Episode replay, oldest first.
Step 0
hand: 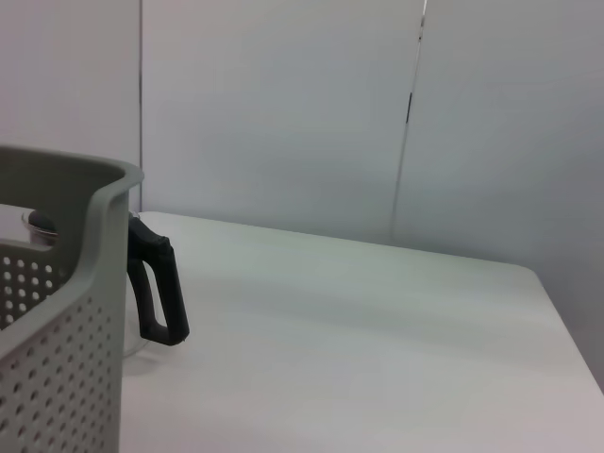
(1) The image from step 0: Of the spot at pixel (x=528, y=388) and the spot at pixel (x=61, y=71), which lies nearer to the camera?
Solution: The spot at pixel (x=528, y=388)
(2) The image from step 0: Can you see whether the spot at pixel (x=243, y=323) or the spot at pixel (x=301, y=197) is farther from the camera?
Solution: The spot at pixel (x=301, y=197)
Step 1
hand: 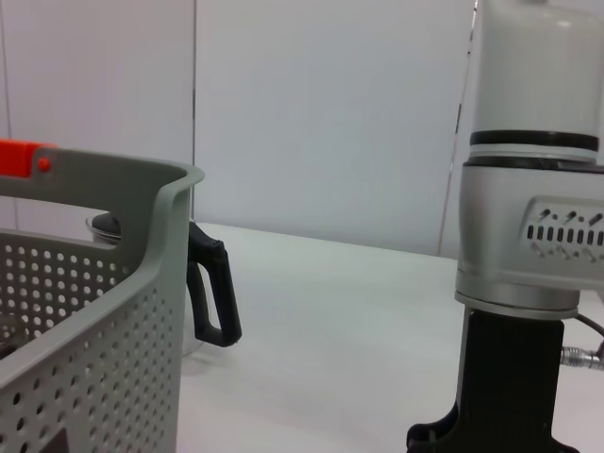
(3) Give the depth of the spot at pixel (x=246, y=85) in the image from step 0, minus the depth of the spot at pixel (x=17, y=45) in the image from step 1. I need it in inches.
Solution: 11.4 inches
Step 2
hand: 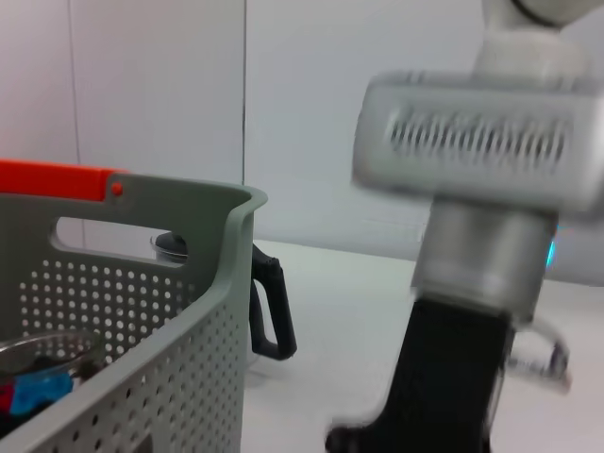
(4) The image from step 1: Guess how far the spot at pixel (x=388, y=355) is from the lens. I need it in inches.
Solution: 21.4 inches
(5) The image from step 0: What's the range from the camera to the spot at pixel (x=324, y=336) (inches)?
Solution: 22.2 inches
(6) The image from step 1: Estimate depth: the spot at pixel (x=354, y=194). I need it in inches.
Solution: 33.7 inches
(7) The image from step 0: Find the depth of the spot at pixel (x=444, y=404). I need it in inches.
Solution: 18.8 inches
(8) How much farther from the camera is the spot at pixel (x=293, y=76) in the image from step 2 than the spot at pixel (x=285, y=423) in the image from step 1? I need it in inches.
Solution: 16.6 inches
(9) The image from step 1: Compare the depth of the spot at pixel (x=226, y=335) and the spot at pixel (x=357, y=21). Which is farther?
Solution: The spot at pixel (x=357, y=21)
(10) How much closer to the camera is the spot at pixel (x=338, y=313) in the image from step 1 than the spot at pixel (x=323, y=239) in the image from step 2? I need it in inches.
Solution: 11.4 inches
